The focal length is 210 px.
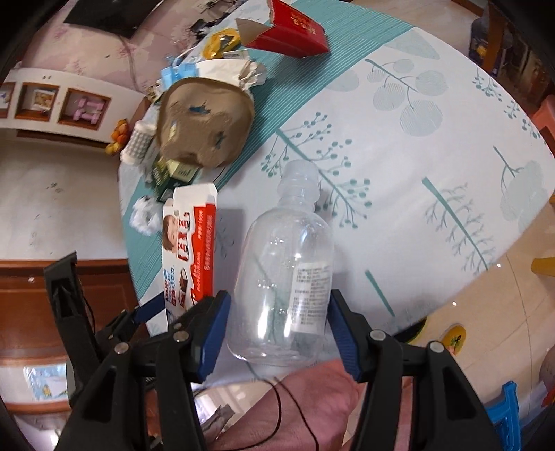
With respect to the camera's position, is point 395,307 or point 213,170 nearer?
point 395,307

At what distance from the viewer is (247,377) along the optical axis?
0.701 ft

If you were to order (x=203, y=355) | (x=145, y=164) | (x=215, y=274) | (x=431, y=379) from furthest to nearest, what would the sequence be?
(x=145, y=164) → (x=215, y=274) → (x=203, y=355) → (x=431, y=379)

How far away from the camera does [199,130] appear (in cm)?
16.0

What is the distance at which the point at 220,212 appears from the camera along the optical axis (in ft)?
0.770

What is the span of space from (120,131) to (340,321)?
1.525m

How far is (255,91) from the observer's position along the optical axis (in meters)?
0.215

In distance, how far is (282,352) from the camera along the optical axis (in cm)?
9.8

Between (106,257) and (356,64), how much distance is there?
2.405 m

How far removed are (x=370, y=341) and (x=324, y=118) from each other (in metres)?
0.179

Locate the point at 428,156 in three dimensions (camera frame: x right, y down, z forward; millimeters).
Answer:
(114, -63, 122)

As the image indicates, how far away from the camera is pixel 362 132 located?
150 millimetres

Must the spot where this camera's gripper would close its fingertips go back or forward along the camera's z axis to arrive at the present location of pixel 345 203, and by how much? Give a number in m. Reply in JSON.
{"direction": "forward", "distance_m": 0.031}

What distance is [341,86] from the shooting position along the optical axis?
157mm

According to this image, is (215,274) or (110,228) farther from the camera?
(110,228)

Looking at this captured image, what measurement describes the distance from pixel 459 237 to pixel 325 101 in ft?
0.542

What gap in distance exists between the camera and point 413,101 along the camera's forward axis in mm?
123

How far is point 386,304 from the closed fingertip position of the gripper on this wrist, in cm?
8.3

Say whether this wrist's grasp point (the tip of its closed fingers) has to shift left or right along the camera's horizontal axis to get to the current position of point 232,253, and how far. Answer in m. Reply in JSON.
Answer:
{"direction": "left", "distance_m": 0.050}

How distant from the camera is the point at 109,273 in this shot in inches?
66.00

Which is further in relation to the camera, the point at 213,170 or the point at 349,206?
the point at 213,170

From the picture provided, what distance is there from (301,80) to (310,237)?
0.182 metres

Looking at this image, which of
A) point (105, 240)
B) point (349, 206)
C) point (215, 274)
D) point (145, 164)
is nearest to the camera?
point (349, 206)

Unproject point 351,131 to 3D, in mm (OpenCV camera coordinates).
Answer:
(62, -91, 156)

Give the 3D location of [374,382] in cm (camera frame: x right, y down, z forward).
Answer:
(3.0, 4.5, 5.0)

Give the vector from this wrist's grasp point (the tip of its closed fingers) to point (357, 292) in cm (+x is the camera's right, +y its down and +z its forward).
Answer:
(6.0, 0.5, 2.5)

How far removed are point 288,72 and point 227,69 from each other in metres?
0.070
